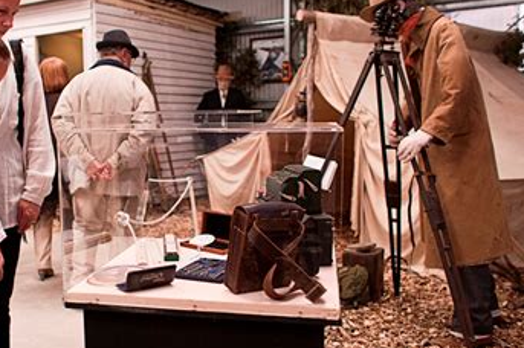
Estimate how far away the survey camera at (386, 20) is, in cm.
242.8
